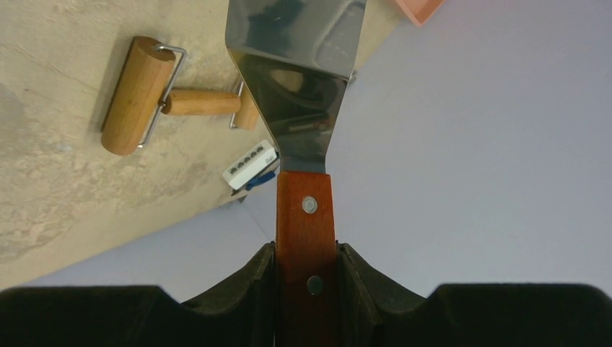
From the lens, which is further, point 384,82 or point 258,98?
point 384,82

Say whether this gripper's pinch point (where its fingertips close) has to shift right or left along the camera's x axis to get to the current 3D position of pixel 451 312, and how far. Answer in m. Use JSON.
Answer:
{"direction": "right", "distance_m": 0.016}

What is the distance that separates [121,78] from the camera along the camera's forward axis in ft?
0.798

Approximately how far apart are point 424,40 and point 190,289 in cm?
63.1

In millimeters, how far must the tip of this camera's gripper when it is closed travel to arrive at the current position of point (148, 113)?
195

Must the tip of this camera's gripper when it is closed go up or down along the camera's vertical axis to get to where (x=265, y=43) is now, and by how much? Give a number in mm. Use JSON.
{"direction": "up", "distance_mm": 78}

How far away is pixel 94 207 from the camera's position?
1.200 ft

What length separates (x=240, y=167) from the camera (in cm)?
56.3

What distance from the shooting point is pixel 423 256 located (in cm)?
64.4

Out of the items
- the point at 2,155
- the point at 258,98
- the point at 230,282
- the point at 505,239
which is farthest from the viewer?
the point at 505,239

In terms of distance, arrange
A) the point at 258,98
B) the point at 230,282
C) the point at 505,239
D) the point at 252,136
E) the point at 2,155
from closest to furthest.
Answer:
the point at 230,282
the point at 258,98
the point at 2,155
the point at 252,136
the point at 505,239

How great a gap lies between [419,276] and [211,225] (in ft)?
1.550

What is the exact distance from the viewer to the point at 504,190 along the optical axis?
558 mm

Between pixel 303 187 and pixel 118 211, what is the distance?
0.385m

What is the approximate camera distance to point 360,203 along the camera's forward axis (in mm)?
687

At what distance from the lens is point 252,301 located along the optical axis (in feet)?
0.213

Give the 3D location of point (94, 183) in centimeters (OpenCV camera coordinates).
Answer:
(-23.2, 0.6, 33.1)

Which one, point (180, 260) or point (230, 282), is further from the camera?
point (180, 260)

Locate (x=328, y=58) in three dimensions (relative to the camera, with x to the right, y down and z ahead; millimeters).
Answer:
(6, -48, 126)

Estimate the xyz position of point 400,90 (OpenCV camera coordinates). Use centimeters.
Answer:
(17.3, -17.0, 60.9)

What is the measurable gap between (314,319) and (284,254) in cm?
2.3

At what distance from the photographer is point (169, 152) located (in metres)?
0.387

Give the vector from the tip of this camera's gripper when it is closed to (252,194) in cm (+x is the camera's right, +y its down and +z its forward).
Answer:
(-15.3, 1.6, 67.7)

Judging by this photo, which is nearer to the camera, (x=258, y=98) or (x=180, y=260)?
(x=258, y=98)

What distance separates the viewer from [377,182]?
0.663m

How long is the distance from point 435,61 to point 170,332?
2.082 ft

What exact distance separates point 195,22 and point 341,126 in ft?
1.470
